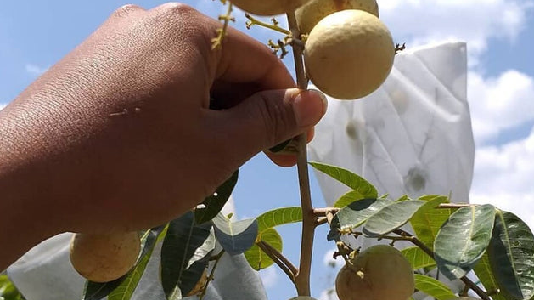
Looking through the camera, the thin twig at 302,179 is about 68cm away.
